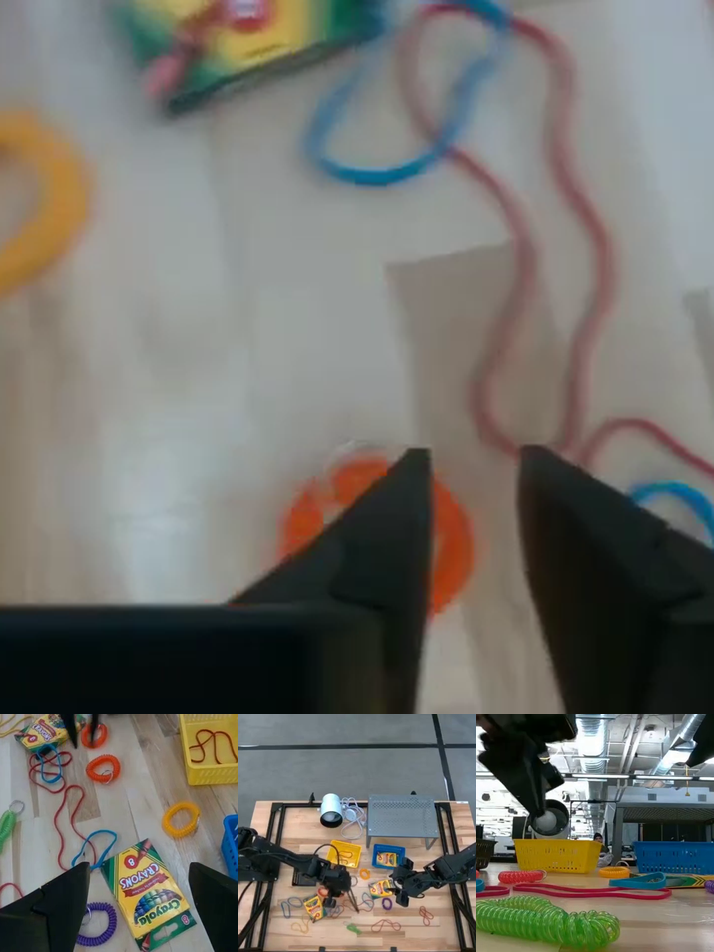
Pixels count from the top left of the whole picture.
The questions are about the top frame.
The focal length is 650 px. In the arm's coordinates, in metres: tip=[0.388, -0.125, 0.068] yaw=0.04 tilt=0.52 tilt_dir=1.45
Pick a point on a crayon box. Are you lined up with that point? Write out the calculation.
Crayon box: pixel (244, 41)
Where the gripper would land: (434, 474)
Offset right in the picture ≈ -0.055 m
Offset up in the picture ≈ 0.121 m
Picture right, in the arm's axes = (cos(yaw), sin(yaw)) = (cos(0.04), sin(0.04)) = (0.999, 0.040)
Picture up, in the arm's axes = (-sin(yaw), cos(yaw)) = (-0.040, 0.999)
Move = offset right × picture right + offset up × picture up = -0.055 × (0.999, 0.040) + 0.121 × (-0.040, 0.999) = (-0.060, 0.119) m
Target = tip + move = (0.388, -0.125) + (-0.060, 0.119) = (0.328, -0.006) m
Length of the move = √((-0.060)² + 0.119²) = 0.133 m
Lined up (within 0.02 m)? 0.133 ≥ 0.02, so no
